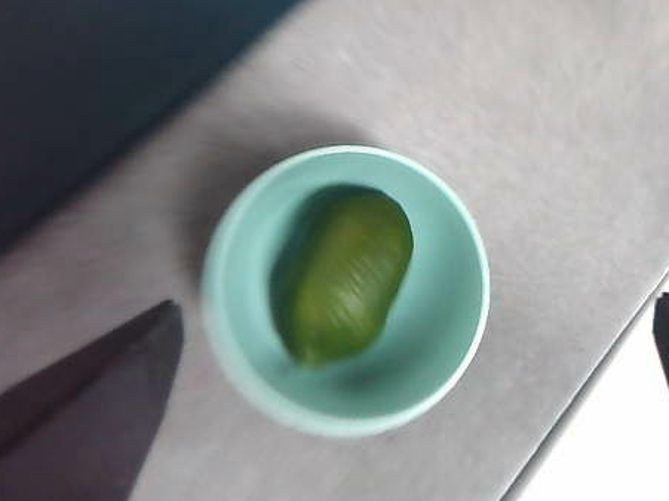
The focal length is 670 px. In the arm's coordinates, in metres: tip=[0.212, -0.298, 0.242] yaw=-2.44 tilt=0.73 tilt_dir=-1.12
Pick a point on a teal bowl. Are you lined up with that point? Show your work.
Teal bowl: pixel (368, 393)
Going straight down, the gripper lands at: (333, 361)
Gap right in the picture ≈ 0.016 m
Gap up in the picture ≈ -0.014 m
Picture right, in the arm's axes = (cos(yaw), sin(yaw)) = (cos(-2.44), sin(-2.44)) = (-0.764, -0.645)
Picture up, in the arm's axes = (-sin(yaw), cos(yaw)) = (0.645, -0.764)
Move = gap right · picture right + gap up · picture up = 0.016 · (-0.764, -0.645) + (-0.014) · (0.645, -0.764) = (-0.021, 0.000) m
New position = tip + move = (0.212, -0.298) + (-0.021, 0.000) = (0.191, -0.298) m
Distance to move = √((-0.021)² + 0.000²) = 0.021 m
Lined up (within 0.02 m)? 0.021 ≥ 0.02, so no
